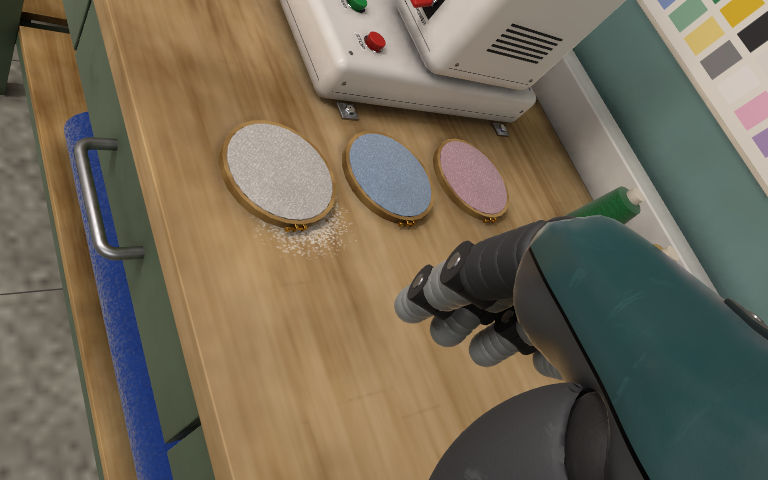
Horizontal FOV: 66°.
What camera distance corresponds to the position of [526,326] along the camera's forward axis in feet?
0.41

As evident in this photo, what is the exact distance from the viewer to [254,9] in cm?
67.7

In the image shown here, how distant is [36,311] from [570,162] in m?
1.03

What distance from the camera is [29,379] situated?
110.1 cm

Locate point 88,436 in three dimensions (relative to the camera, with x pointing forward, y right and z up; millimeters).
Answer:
(1110, -550, -366)

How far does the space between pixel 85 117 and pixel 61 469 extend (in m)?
0.63

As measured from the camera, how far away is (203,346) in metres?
0.44

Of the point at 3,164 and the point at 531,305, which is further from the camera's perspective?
the point at 3,164

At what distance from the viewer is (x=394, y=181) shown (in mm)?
651

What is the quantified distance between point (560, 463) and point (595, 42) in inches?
39.48

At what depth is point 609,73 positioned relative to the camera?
0.96m

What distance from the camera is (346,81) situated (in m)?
0.65

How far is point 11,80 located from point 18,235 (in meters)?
0.41

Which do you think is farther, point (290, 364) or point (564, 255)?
point (290, 364)

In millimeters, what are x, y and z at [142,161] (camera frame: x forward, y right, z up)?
(506, -205, 67)

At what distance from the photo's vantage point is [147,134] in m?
0.51

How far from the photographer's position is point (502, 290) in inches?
6.34

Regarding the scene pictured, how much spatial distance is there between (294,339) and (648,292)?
0.41 meters

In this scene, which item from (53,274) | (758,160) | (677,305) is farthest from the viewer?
(53,274)

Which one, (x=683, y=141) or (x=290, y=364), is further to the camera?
(x=683, y=141)

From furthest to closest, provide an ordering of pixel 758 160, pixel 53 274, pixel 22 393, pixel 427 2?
1. pixel 53 274
2. pixel 22 393
3. pixel 758 160
4. pixel 427 2

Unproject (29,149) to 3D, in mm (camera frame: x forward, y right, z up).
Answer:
(1321, -785, 200)

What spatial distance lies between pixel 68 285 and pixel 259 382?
0.71 meters
